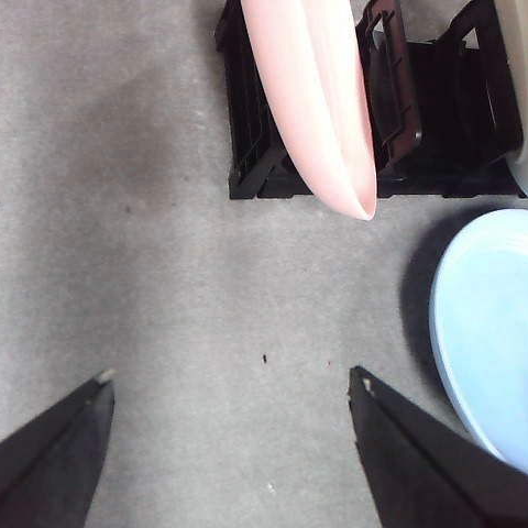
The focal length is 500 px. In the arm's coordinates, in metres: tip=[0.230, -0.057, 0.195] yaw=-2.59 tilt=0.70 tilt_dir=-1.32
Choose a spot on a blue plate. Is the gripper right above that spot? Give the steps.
Blue plate: pixel (504, 288)
Going straight down, the gripper lands at: (161, 407)
Offset right in the image ≈ 0.240 m
Offset up in the image ≈ 0.083 m
Image right, in the arm's axes = (cos(yaw), sin(yaw)) = (cos(-2.59), sin(-2.59)) = (-0.852, -0.524)
Image up, in the arm's axes = (-sin(yaw), cos(yaw)) = (0.524, -0.852)
Move = offset right · image right + offset up · image up = 0.240 · (-0.852, -0.524) + 0.083 · (0.524, -0.852) = (-0.161, -0.196) m
New position = tip + move = (0.230, -0.057) + (-0.161, -0.196) = (0.069, -0.253) m
Length of the move = √((-0.161)² + (-0.196)²) = 0.254 m
Lined up (within 0.02 m)? 0.254 ≥ 0.02, so no
